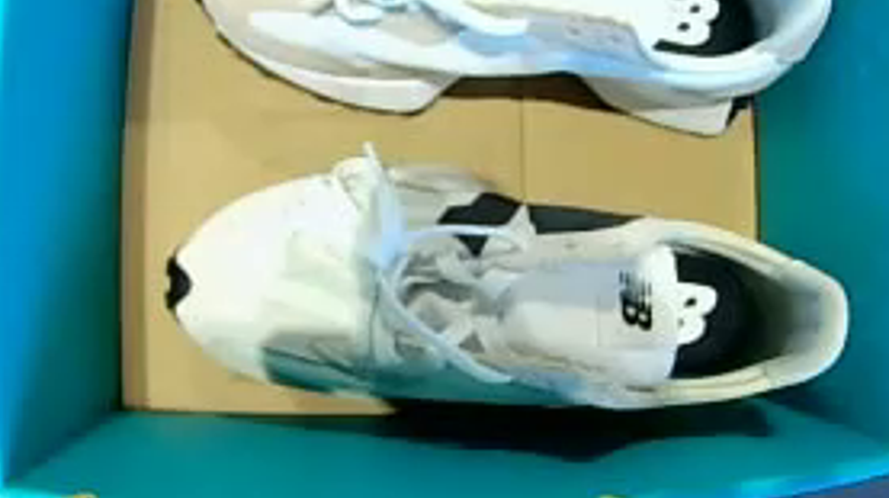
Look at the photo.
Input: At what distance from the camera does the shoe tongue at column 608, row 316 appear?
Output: Approximately 23.7 centimeters.
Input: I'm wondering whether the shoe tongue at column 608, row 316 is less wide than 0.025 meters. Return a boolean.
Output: false
